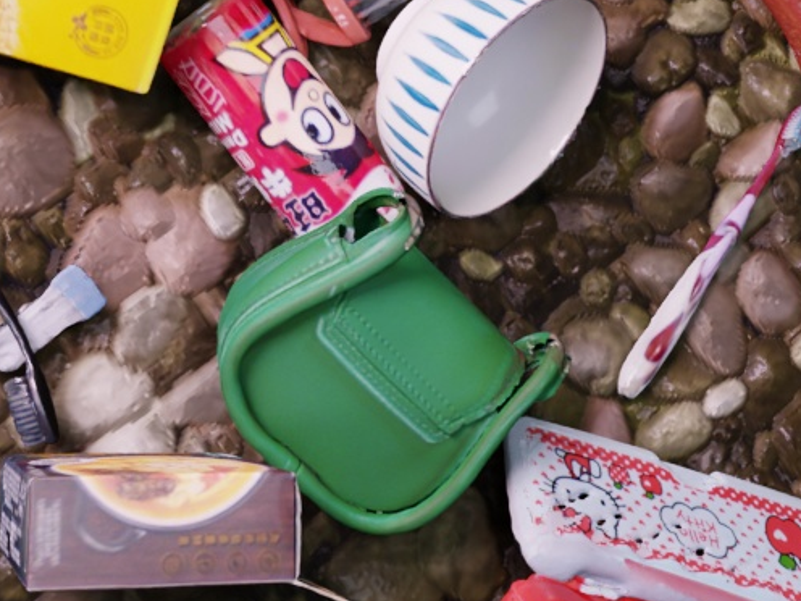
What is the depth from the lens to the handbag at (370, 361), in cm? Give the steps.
Edges: (249, 265), (477, 478)
True span parallel to the image plane ≈ 13.2 cm
Apparent span = sqrt((477 - 249)^2 + (478 - 265)^2) = 312 px
Focal length ≈ 1480 px
Distance = focal length * true span / apparent span = 1480 * 13.2 / 312 = 62.6 cm
